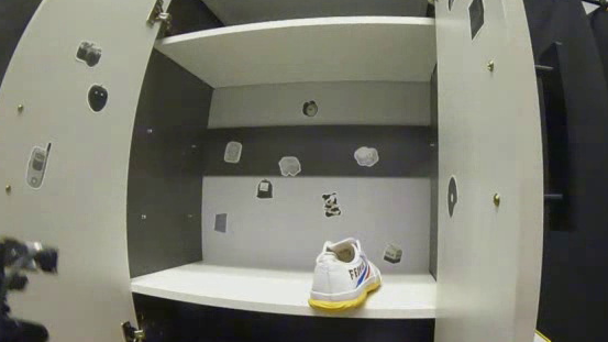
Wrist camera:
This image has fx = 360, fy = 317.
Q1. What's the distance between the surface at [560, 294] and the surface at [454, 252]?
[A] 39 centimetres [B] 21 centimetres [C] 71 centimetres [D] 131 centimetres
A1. C

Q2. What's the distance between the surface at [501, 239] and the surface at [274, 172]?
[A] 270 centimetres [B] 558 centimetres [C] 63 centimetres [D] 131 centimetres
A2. C

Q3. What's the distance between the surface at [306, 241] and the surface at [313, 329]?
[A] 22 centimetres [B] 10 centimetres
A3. A

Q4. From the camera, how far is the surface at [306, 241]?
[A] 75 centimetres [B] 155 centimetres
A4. A

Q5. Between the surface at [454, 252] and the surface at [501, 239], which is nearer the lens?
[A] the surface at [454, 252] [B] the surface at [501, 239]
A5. B

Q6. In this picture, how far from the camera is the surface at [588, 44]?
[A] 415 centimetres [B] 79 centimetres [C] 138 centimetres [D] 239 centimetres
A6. B

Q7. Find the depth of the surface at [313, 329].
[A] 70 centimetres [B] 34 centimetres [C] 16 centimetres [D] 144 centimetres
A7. A

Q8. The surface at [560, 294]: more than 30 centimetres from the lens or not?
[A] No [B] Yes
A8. B

